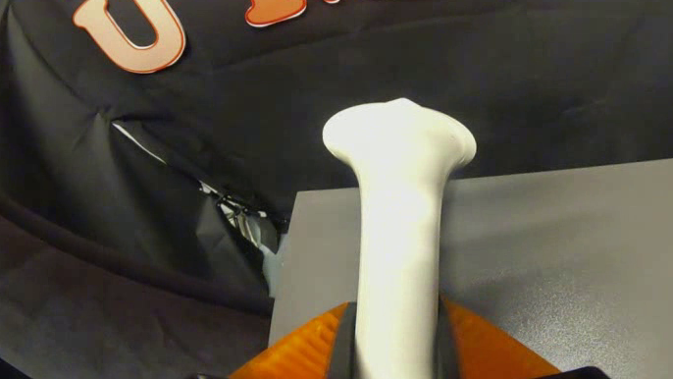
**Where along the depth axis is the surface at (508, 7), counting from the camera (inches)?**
approx. 18.1in

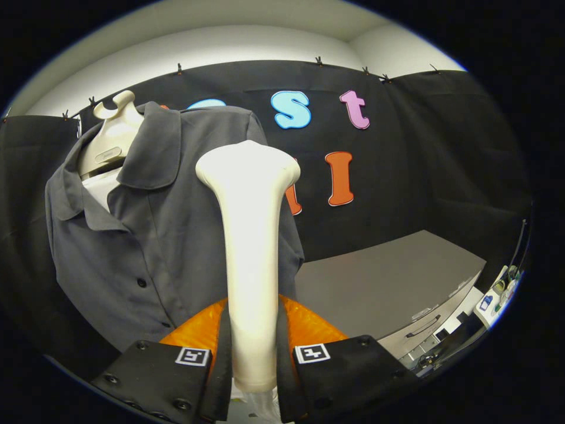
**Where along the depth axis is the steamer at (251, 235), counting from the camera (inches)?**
approx. 4.5in

